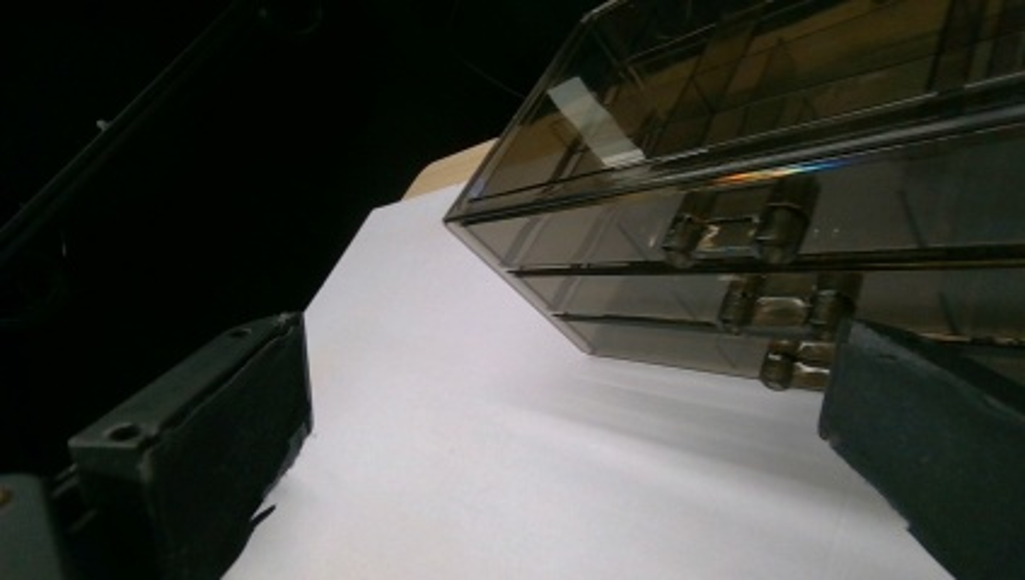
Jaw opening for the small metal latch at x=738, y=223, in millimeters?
around 16 mm
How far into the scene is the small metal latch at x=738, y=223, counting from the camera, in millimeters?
around 127 mm
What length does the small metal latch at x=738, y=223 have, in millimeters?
around 32 mm
